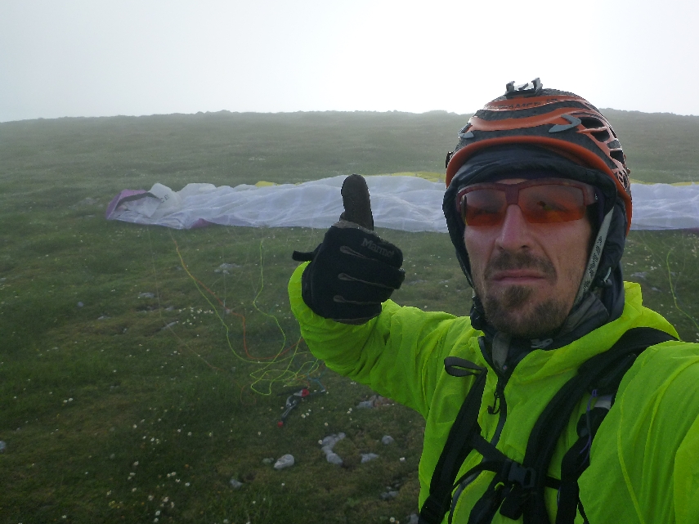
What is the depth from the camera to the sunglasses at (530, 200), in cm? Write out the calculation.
Edge pixels: (456, 205), (596, 198)
True size across the line of sight ≈ 14.3 cm
Size in pixels = √((596 - 456)² + (205 - 198)²) = 140 px
Focal length ≈ 680 px
Depth = focal length × true size / size in pixels = 680 × 14.3 / 140 = 69.5 cm
